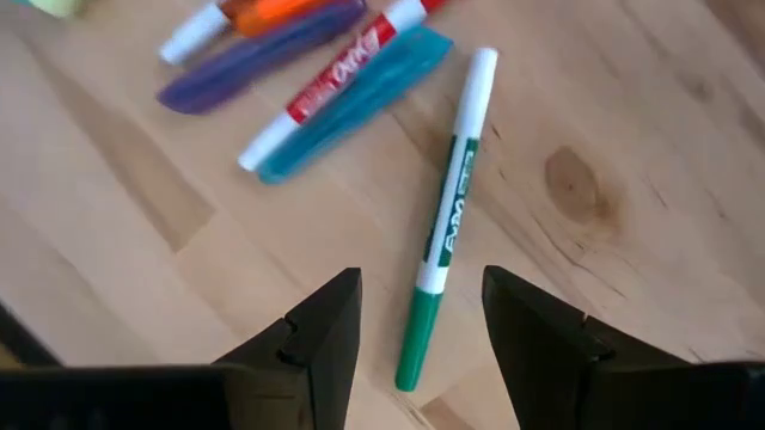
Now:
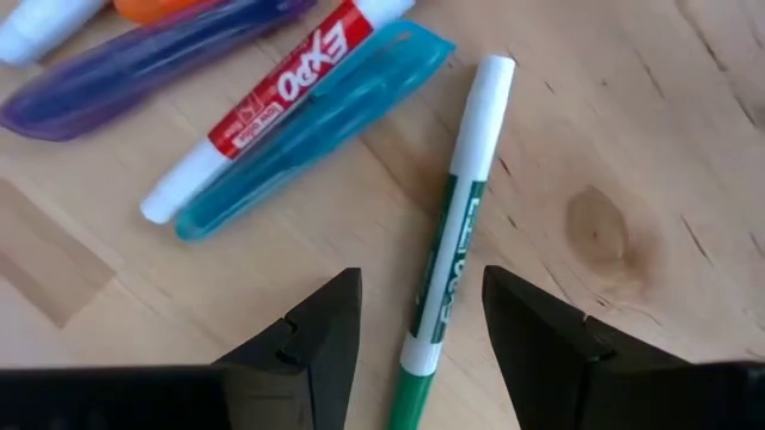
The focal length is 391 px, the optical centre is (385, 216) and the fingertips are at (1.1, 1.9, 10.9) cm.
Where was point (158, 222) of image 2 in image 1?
[249, 170]
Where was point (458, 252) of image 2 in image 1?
[458, 193]
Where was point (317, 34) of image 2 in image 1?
[359, 36]
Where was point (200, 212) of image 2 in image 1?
[277, 163]
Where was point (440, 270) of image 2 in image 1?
[444, 209]
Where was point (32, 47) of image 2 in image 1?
[183, 54]
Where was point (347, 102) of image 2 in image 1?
[378, 83]
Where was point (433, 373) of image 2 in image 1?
[442, 292]
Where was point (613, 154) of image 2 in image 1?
[581, 122]
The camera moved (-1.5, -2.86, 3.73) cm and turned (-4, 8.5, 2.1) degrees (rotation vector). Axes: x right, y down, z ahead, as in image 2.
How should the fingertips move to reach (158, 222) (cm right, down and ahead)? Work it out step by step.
Match in image 1: (249, 170)
Lens distortion: small
With the camera's turn undone = (249, 170) rotated by (4, -8.5, -2.1) degrees = (176, 144)
Parallax in y = 144 − 222 = -78 px
Pixels from centre = 144 − 216 = -72 px
Depth = (focal length × move down − pixels from centre × move ahead) / parallax = (391 × (-2.86) − (-72) × 3.73) / (-78) = (-1118.26 − (-268.56)) / (-78) = -849.7 / (-78) = 10.9 cm
Right of the camera = (x − centre x) × depth / focal length = (158 − 385) × 10.9 / 391 = -6.3 cm
Down from the camera = (y − centre y) × depth / focal length = (222 − 216) × 10.9 / 391 = 0.2 cm
Offset = (right, down, depth) − fingertips = (-6.3, 0.2, 10.9) − (1.1, 1.9, 10.9) = (-7.4, -1.7, 0.0) cm
Between the fingers? no
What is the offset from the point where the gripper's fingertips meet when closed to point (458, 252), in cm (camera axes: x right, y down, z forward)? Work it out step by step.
Match in image 1: (458, 193)
Lens distortion: small
With the camera's turn undone = (458, 193) rotated by (4, -8.5, -2.1) degrees = (398, 164)
Parallax in y = 164 − 252 = -88 px
Pixels from centre = 164 − 216 = -52 px
Depth = (focal length × move down − pixels from centre × move ahead) / parallax = (391 × (-2.86) − (-52) × 3.73) / (-88) = (-1118.26 − (-193.96)) / (-88) = -924.3 / (-88) = 10.5 cm
Right of the camera = (x − centre x) × depth / focal length = (458 − 385) × 10.5 / 391 = 2.0 cm
Down from the camera = (y − centre y) × depth / focal length = (252 − 216) × 10.5 / 391 = 1.0 cm
Offset = (right, down, depth) − fingertips = (2.0, 1.0, 10.5) − (1.1, 1.9, 10.9) = (0.9, -0.9, -0.4) cm
Between the fingers? yes
